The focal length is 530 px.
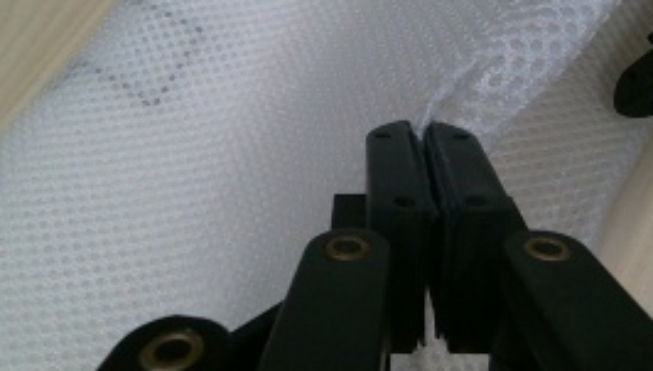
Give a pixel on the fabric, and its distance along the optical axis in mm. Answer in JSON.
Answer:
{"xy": [266, 94], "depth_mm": 191}

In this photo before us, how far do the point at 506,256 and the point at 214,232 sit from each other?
124 millimetres

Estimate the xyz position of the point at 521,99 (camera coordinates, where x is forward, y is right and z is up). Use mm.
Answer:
(110, 42, 18)

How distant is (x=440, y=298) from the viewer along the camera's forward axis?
0.082 meters

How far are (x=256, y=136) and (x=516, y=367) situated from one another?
13.1 centimetres

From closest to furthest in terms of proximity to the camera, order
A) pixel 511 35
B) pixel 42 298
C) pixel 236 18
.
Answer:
pixel 511 35 → pixel 42 298 → pixel 236 18

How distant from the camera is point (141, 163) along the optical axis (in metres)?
0.186

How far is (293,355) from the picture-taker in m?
0.057

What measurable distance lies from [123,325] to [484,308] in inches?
4.95

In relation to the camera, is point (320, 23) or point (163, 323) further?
point (320, 23)

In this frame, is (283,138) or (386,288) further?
(283,138)

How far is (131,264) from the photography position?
0.575 ft

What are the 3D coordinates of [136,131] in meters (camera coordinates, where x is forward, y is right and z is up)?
(0.189, -0.064, 0.019)

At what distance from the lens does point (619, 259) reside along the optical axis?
0.156 meters

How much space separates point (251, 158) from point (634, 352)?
147mm

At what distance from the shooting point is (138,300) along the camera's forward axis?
17.2cm

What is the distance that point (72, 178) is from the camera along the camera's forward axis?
18.5cm

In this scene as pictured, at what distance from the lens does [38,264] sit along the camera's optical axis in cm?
17.5
